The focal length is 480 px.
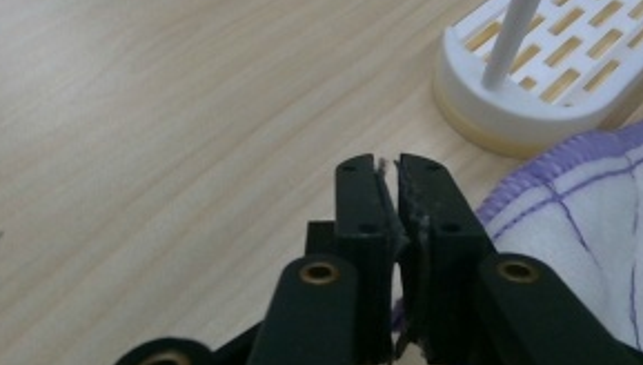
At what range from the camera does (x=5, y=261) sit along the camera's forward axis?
0.170 meters

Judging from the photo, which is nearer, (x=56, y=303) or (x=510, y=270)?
(x=510, y=270)

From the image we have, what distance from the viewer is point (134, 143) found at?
0.627 ft

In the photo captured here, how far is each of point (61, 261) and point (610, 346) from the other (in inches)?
6.58

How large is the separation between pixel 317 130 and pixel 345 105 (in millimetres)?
16

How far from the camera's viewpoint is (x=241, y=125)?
192 mm

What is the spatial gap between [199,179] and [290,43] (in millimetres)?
74

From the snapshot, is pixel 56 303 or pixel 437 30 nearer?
pixel 56 303

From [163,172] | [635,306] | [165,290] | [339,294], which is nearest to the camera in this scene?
[339,294]

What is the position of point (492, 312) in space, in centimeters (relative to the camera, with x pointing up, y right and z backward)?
(-1.8, 2.3, -6.5)

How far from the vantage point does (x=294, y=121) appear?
191 millimetres

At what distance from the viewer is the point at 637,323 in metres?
0.135

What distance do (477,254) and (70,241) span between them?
5.81 inches

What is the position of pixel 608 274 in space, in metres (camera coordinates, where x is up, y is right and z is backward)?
(-0.028, 0.088, -0.144)

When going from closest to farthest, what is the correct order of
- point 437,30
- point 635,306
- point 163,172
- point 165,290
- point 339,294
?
point 339,294
point 635,306
point 165,290
point 163,172
point 437,30

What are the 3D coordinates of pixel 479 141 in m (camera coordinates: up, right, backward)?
(0.015, 0.059, -0.177)

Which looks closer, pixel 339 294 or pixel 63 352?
pixel 339 294

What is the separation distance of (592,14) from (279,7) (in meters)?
0.137

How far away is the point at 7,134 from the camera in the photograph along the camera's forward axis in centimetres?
19.7

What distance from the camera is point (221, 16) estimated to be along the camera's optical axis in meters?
0.223

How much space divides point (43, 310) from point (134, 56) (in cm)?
11.0

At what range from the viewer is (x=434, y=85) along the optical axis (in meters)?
0.187

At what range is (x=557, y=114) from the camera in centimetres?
15.4
